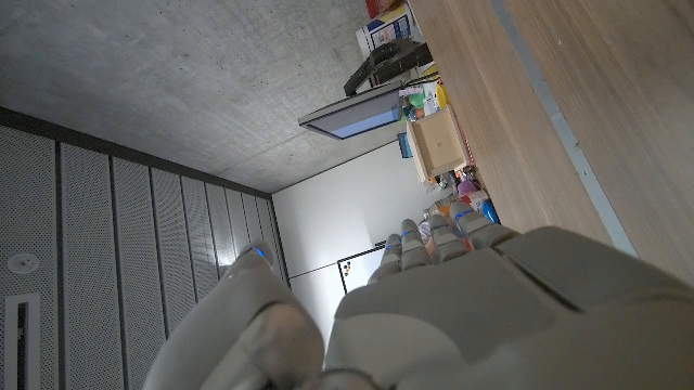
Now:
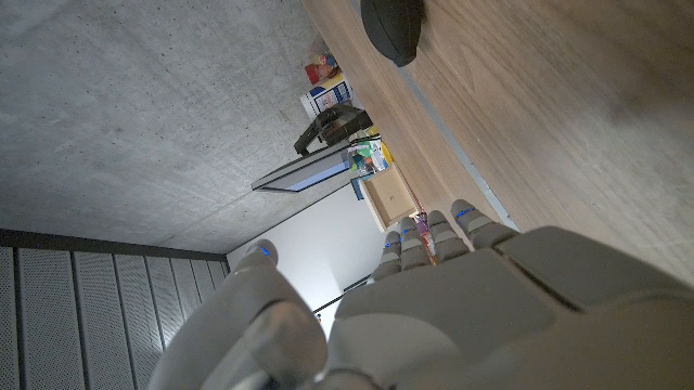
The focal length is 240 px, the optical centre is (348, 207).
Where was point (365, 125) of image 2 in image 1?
[424, 60]
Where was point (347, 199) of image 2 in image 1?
[391, 157]
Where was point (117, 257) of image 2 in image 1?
[184, 179]
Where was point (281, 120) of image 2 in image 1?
[334, 60]
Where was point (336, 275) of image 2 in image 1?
[369, 230]
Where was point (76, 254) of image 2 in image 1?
[153, 170]
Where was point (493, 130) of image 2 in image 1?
[586, 20]
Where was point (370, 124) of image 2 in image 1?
[429, 59]
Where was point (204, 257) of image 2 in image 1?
[253, 193]
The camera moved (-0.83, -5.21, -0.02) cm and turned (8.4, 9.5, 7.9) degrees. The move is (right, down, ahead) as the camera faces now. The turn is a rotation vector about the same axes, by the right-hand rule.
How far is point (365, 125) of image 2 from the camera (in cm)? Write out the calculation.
Match in image 1: (424, 60)
Lens distortion: small, but non-square pixels can throw off triangulation
Depth by eye: about 70.6 cm
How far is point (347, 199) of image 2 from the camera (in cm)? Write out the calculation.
Match in image 1: (391, 157)
Lens distortion: small
With the camera's turn undone = (391, 157) rotated by (-8.4, -9.5, -7.9) degrees = (346, 191)
Parallax in y = 191 - 199 = -8 px, too small to triangulate
Depth by eye: about 251.1 cm
